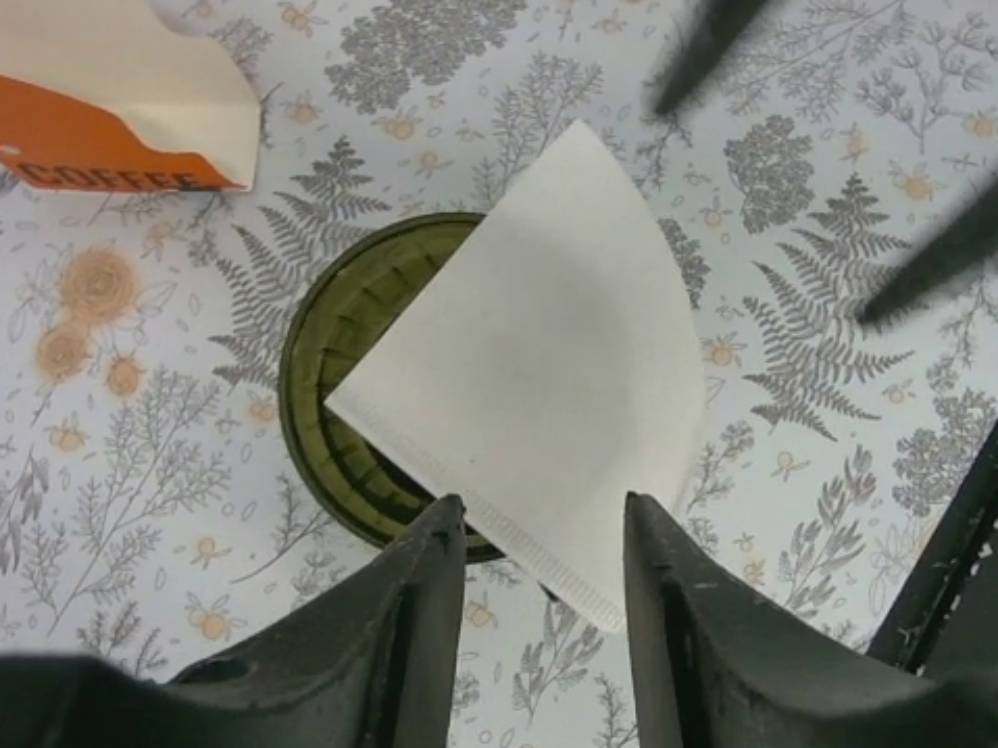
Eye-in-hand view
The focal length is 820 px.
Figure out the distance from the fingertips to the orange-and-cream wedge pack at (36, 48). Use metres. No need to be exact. 0.38 meters
